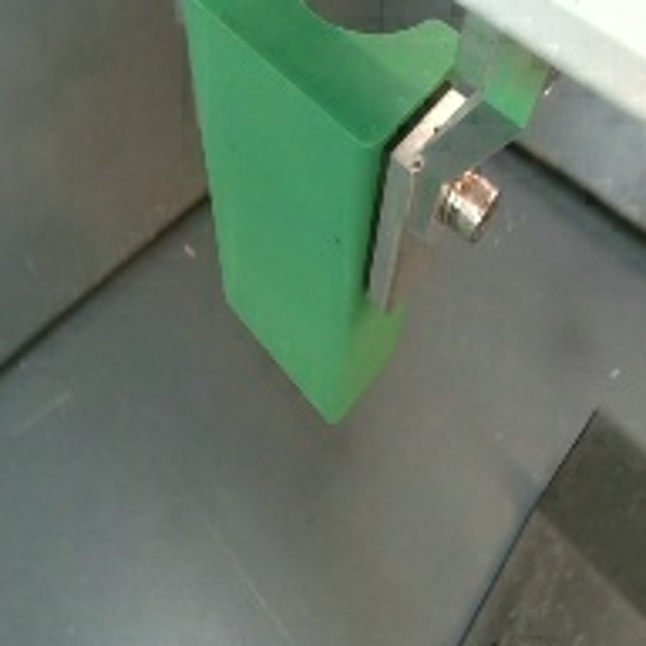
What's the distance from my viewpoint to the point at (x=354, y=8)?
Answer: Roughly 35.1cm from the viewpoint.
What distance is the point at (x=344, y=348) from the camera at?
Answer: It's 15.5cm away.
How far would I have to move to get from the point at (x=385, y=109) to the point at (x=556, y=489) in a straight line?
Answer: I get 17.0cm.
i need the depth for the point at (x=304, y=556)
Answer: 22.3cm or so.
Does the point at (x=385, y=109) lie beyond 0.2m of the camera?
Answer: no
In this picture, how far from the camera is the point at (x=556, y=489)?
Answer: About 22.8cm from the camera.
